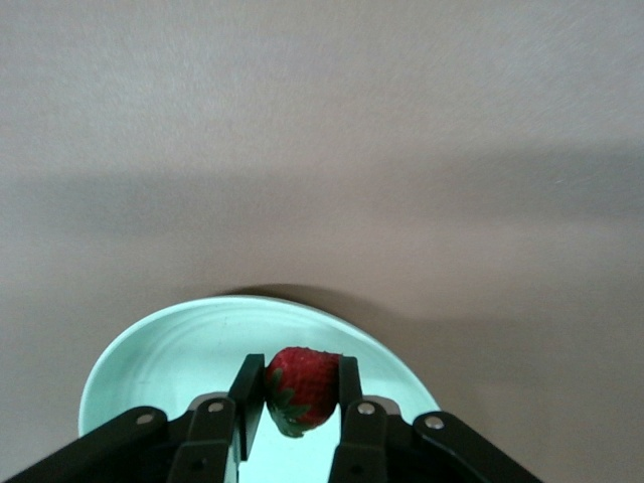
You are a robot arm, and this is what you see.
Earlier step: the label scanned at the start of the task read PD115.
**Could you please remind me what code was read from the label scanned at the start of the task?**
The label's code was PD115.

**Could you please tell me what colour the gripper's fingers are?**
The gripper's fingers are black.

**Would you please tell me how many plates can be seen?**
There is one plate in view.

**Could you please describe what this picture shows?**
A black two-fingered gripper is holding a red strawberry with green leaves over a pale mint-green plate on a plain greyish-beige surface.

**How far is point (315, 184) located from the mint-green plate near (152, 356) (millimetres)?**
Around 127 millimeters

**What's the straight distance from point (398, 382) over to point (400, 294) (millimetres)?**
Around 41 millimeters

